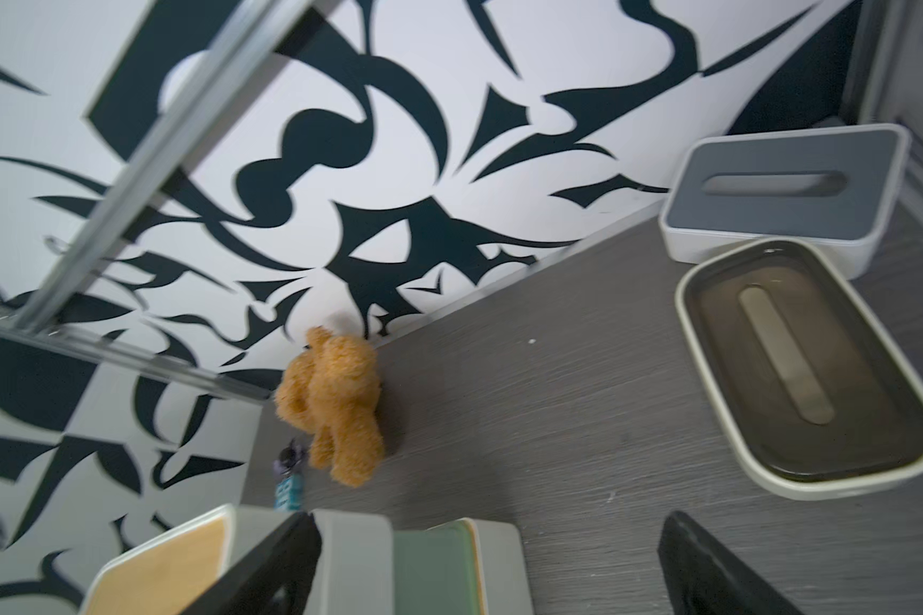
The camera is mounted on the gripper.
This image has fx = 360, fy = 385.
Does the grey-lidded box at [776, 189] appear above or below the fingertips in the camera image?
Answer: above
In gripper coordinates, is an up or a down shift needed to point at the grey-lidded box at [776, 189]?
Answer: up
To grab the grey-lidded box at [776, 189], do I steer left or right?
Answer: right
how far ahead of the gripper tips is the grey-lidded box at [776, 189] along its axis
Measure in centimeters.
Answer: 31.6
